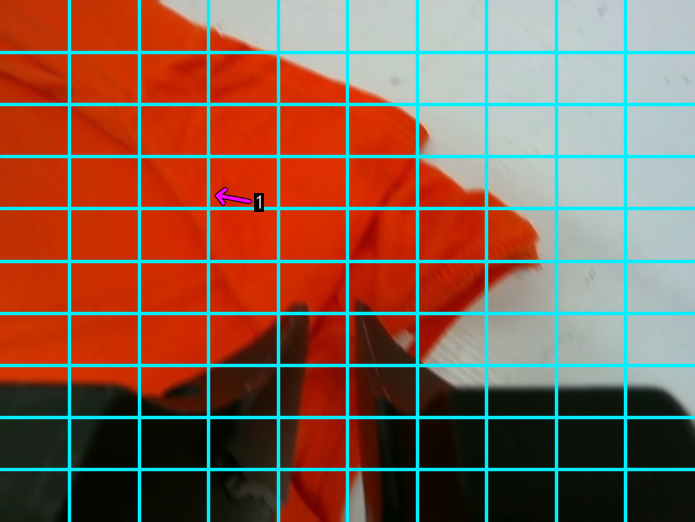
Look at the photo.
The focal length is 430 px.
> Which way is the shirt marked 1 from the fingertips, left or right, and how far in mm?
The left-right offset of the shirt marked 1 with respect to the end effector is 66 millimetres left.
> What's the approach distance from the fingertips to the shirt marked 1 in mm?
Only counting the approach direction, the shirt marked 1 is forward of the fingertip plane by 97 millimetres.
